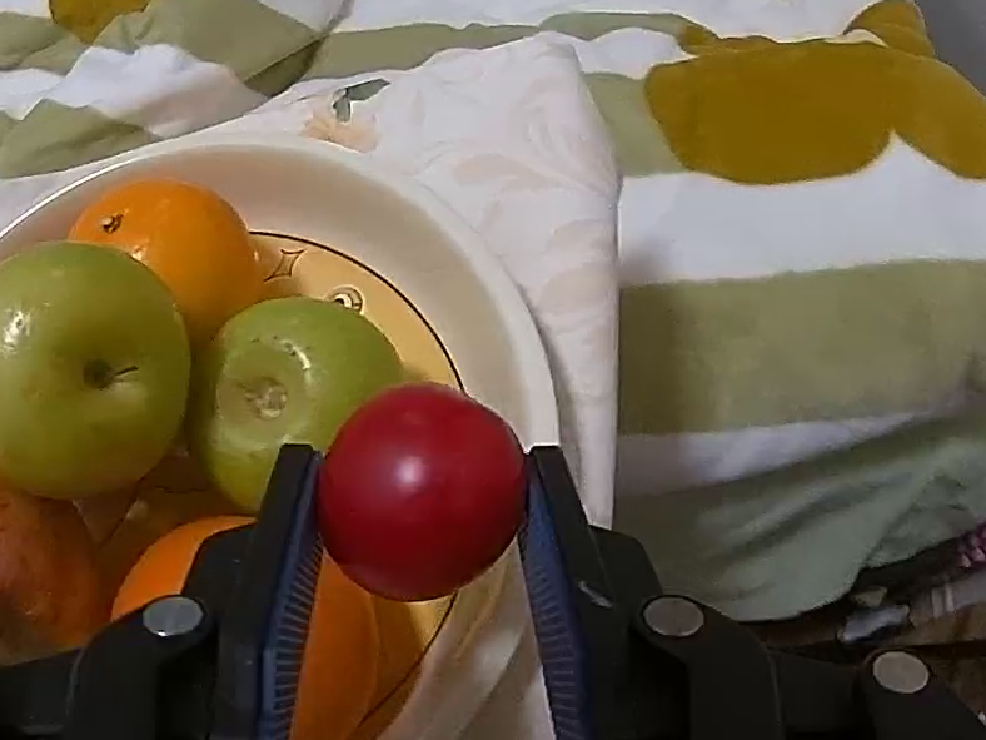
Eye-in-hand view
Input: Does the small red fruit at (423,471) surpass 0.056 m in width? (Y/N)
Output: N.
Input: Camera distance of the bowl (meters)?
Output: 0.221 m.
